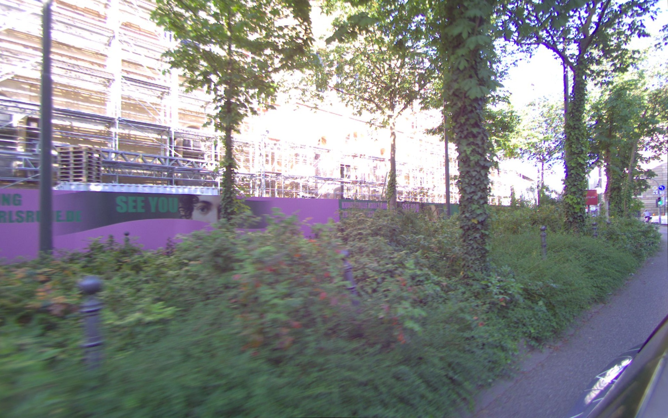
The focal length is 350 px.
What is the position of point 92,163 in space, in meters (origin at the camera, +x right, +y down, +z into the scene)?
(-10.64, -1.81, 15.46)

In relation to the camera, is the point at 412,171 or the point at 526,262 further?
the point at 412,171

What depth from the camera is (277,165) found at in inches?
971

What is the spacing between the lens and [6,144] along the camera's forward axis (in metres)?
16.1

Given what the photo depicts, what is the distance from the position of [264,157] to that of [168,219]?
14.2 m

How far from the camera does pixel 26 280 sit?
18.3 ft

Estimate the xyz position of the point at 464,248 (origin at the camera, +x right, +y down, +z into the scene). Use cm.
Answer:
(185, 57, 475)

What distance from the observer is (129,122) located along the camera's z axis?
17136mm

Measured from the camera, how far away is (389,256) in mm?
6389

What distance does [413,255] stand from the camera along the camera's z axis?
24.0 ft

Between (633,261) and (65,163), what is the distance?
59.9 ft

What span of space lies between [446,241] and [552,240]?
274 cm

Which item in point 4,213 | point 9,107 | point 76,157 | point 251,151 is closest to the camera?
point 4,213

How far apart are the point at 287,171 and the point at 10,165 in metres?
13.3

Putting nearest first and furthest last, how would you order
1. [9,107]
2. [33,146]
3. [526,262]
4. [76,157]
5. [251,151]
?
1. [526,262]
2. [76,157]
3. [9,107]
4. [33,146]
5. [251,151]

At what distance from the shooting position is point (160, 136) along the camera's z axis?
19008 millimetres

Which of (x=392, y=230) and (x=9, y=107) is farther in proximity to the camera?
(x=9, y=107)

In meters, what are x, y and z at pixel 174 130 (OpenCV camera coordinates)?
(-8.45, -3.91, 18.80)

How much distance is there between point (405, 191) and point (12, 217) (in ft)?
110

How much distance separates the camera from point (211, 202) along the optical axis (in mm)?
9298

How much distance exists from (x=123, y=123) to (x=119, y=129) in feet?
5.03

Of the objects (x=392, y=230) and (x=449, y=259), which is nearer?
(x=449, y=259)

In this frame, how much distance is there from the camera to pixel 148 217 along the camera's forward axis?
27.0 feet
